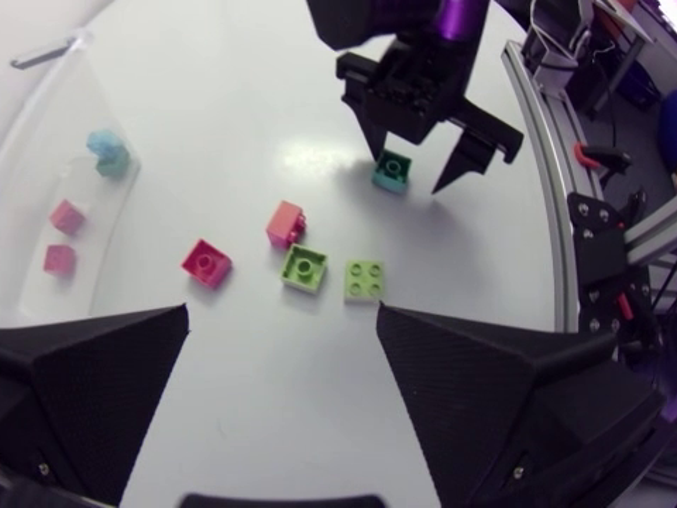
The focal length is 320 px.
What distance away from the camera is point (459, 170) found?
0.241 metres

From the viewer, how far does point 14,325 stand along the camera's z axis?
144 mm

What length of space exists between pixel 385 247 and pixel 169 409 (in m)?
0.247

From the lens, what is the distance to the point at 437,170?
322mm

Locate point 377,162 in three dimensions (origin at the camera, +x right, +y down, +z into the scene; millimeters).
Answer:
(40, -89, 309)

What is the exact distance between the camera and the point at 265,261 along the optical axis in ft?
0.926

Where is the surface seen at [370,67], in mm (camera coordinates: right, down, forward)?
(31, -149, 227)

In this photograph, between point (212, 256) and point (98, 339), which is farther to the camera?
point (212, 256)

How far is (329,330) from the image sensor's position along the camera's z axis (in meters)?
0.267

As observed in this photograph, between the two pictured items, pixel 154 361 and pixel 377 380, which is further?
pixel 377 380

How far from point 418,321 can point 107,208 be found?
318 mm

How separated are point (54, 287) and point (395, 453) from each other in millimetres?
330

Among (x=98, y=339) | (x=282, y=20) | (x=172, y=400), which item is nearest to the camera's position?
(x=98, y=339)

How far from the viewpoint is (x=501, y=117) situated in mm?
355

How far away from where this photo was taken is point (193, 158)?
312 millimetres

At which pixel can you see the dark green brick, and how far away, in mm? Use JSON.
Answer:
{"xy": [392, 171], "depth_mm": 301}

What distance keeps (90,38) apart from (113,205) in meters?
0.178

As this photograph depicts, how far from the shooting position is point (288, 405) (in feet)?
0.806
